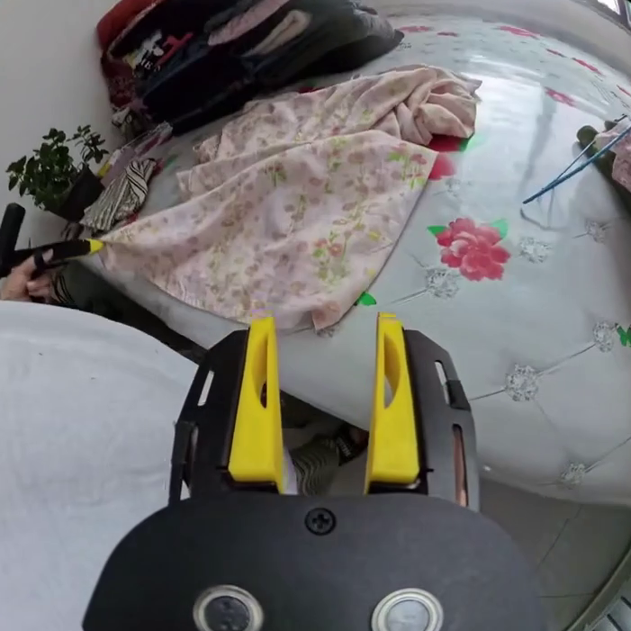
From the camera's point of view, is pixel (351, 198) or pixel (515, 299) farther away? pixel (351, 198)
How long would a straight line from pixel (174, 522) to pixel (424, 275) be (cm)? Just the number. 25.6
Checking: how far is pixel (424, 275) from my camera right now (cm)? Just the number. 23.6
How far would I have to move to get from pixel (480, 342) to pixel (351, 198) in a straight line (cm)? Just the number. 21.7
